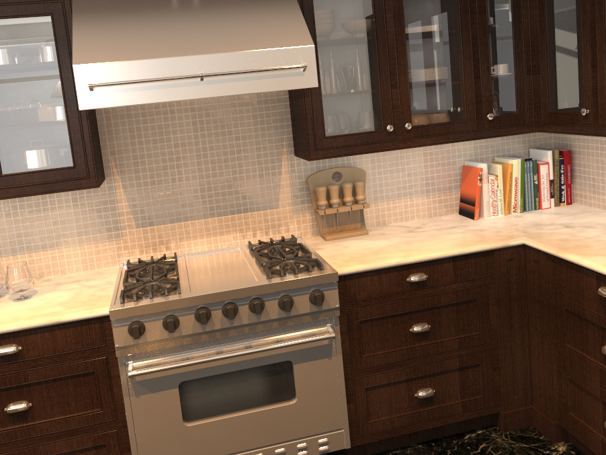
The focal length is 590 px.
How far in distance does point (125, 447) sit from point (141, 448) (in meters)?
0.07

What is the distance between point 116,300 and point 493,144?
213 cm

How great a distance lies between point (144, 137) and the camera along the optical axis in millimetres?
2819

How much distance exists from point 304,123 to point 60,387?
149 centimetres

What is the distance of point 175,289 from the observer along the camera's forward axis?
2452 millimetres

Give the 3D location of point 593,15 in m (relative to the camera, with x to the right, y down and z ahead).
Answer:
(1.24, -0.90, 2.46)

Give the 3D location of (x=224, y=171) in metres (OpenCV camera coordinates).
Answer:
(-0.39, -0.28, 2.94)

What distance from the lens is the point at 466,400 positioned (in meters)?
2.82

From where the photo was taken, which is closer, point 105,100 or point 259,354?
point 105,100

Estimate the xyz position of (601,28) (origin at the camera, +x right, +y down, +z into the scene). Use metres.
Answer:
(1.25, -0.83, 2.43)

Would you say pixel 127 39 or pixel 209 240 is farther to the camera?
pixel 209 240

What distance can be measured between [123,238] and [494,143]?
2034mm

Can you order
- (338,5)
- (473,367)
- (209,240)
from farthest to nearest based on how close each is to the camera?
(209,240) → (473,367) → (338,5)

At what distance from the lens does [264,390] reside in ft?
8.42

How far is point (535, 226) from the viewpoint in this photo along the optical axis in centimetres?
287

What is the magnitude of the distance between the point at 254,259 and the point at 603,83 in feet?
5.62

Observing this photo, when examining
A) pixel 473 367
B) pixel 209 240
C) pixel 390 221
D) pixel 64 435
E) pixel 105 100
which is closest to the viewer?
pixel 105 100

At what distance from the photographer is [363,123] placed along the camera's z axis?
2.76 meters

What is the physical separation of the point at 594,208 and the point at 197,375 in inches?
85.6

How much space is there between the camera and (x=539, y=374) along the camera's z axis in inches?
110

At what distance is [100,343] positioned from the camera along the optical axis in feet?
7.76

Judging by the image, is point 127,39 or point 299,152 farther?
point 299,152

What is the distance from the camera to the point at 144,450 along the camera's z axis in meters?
2.47
